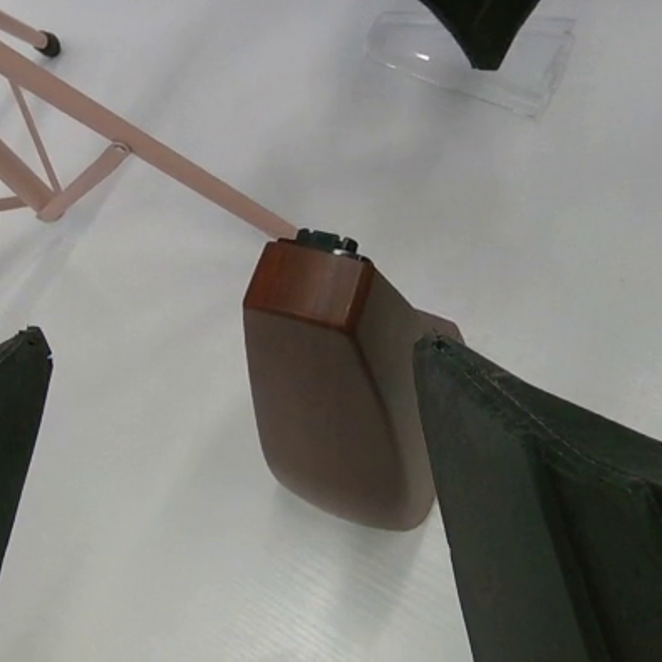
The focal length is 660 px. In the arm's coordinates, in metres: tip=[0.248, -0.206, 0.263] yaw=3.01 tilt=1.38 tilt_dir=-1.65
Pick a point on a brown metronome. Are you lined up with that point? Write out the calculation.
Brown metronome: at (332, 334)
Going straight down, the gripper lands at: (348, 492)
Error right in the image ~ 0.016 m, after correcting for the viewing angle (in raw pixels, the point is left of the landing spot)
Error up in the image ~ 0.024 m
Image right, in the arm's axes = (cos(yaw), sin(yaw)) = (cos(3.01), sin(3.01)) = (-0.991, 0.131)
Image up, in the arm's axes = (-sin(yaw), cos(yaw)) = (-0.131, -0.991)
Move = error right * image right + error up * image up = 0.016 * (-0.991, 0.131) + 0.024 * (-0.131, -0.991) = (-0.019, -0.022) m
New position = tip + move = (0.248, -0.206) + (-0.019, -0.022) = (0.229, -0.228) m
Distance to move = sqrt((-0.019)**2 + (-0.022)**2) = 0.029 m
Lined up (within 0.02 m)? 0.029 >= 0.02, so no
